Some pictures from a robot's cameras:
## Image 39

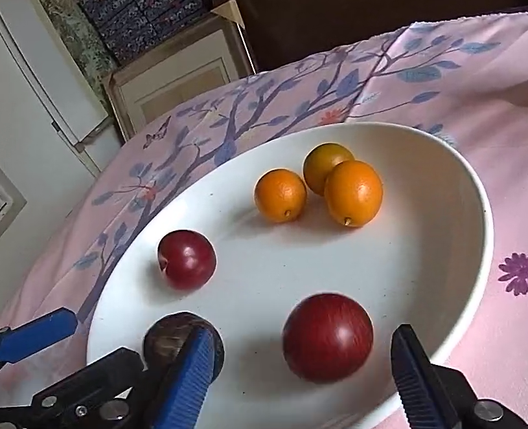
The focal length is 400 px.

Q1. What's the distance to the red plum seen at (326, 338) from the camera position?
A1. 15.7 centimeters.

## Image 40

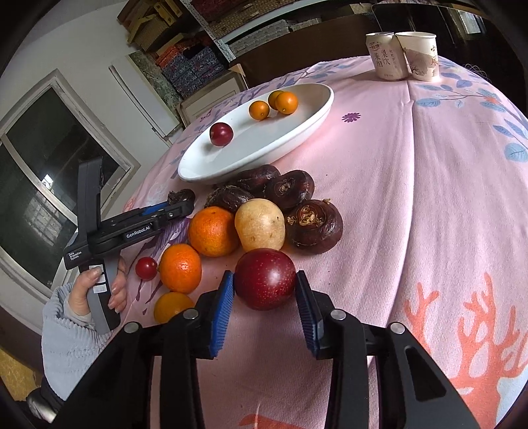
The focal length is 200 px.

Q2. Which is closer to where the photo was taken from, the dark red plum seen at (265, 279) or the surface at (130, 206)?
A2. The dark red plum seen at (265, 279).

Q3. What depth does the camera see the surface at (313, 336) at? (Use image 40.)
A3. 6.7 centimeters.

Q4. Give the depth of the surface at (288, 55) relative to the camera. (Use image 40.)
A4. 83.6 centimeters.

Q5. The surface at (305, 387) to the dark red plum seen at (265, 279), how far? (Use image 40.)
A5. 6.8 centimeters.

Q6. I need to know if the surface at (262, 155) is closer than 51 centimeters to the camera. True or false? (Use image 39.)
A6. True.

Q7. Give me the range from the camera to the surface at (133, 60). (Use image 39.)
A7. 133.3 centimeters.

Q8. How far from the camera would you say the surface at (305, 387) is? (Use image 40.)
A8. 8.4 centimeters.

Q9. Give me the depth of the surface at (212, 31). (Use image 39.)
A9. 113.6 centimeters.

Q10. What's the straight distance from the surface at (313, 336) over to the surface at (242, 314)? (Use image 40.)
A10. 7.9 centimeters.

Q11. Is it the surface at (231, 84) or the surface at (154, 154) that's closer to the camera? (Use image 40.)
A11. The surface at (231, 84).

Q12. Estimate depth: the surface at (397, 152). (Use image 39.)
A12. 24.8 centimeters.

